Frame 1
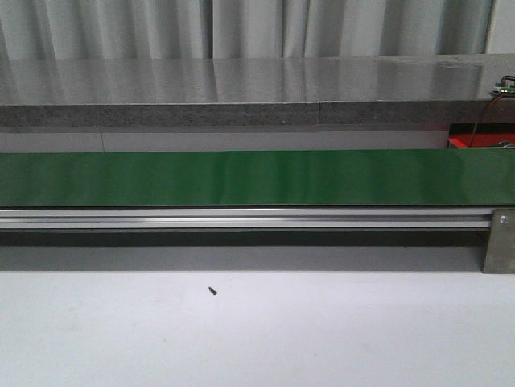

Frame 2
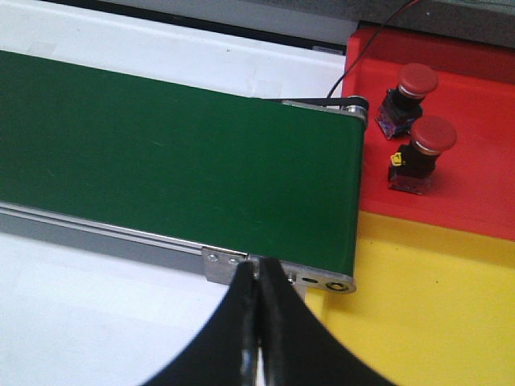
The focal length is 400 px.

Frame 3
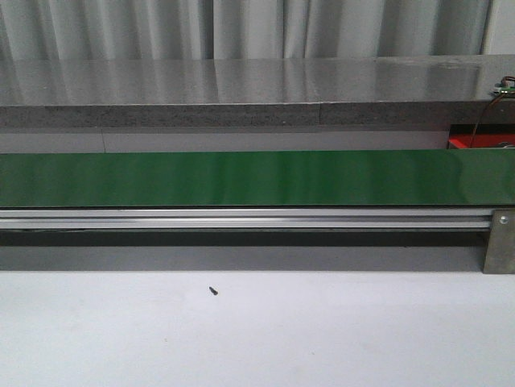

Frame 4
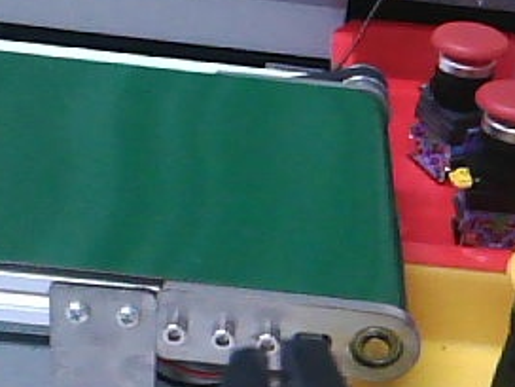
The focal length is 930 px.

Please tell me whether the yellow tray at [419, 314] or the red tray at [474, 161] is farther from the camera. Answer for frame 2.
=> The red tray
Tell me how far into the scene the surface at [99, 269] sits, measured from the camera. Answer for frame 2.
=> 0.348 meters
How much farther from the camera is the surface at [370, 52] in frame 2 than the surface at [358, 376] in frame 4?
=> 0.194 meters
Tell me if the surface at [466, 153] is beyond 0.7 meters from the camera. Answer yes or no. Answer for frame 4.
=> No
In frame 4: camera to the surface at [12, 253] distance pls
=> 0.294 meters
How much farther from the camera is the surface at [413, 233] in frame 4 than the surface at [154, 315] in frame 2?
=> 0.114 meters
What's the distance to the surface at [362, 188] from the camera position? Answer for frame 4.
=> 0.344 meters
